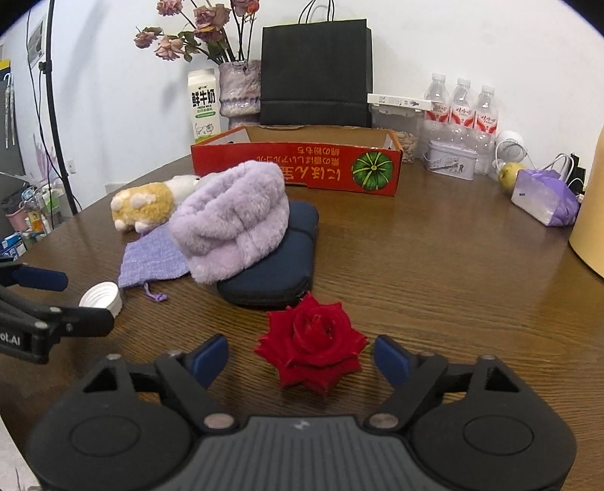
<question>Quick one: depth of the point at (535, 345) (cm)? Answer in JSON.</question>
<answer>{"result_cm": 16.0}</answer>
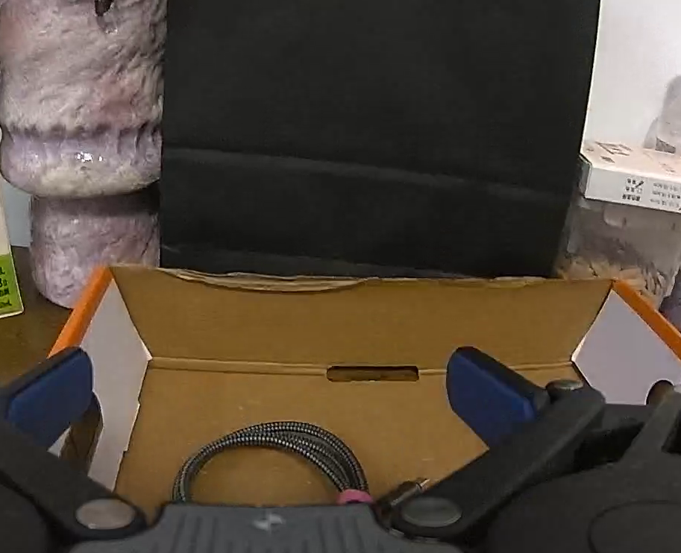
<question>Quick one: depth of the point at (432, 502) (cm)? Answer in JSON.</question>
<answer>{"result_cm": 6.7}</answer>
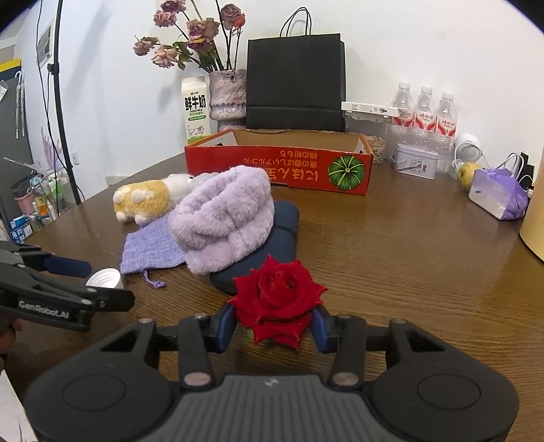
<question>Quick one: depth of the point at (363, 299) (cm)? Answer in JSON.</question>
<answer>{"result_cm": 20.4}</answer>
